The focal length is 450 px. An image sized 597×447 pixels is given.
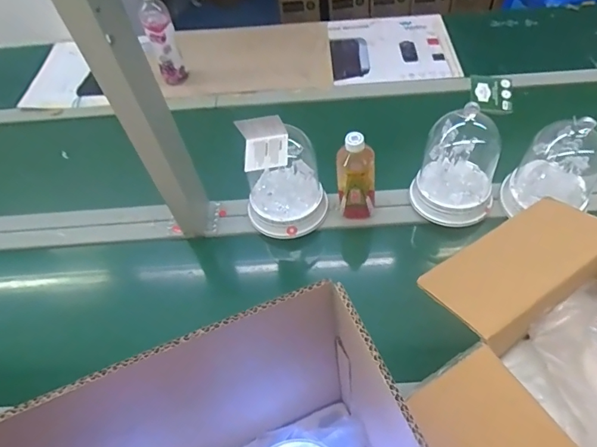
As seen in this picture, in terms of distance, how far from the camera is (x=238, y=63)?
131.9 centimetres

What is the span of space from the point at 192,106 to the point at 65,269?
0.46 metres

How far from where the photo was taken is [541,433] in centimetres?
40.3

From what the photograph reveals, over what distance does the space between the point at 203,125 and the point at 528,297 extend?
2.798 feet

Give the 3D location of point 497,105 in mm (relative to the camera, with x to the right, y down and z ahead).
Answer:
(336, -199, 736)

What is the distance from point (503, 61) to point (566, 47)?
168 mm

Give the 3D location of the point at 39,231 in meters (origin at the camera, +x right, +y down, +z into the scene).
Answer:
(-0.495, 0.017, 0.896)

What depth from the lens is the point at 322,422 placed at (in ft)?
1.89

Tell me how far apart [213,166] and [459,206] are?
0.65 m

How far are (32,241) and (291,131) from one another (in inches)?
21.11

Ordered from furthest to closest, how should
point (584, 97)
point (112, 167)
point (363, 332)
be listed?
point (112, 167)
point (584, 97)
point (363, 332)

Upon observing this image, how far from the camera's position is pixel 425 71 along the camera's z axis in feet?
3.65

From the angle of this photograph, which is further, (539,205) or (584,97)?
(584,97)

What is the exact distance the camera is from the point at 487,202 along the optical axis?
816 millimetres

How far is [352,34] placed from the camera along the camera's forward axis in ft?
4.08

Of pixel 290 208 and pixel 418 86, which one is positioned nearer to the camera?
pixel 290 208

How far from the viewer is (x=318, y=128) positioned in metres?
1.18

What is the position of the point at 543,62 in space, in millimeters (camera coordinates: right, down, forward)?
(623, -410, 1107)

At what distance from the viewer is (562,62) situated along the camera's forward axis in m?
1.09

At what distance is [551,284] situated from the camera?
513 mm

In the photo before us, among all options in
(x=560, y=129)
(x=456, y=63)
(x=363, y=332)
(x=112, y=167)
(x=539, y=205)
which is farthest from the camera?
(x=112, y=167)

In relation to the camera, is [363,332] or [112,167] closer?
[363,332]

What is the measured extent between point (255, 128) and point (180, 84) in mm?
569
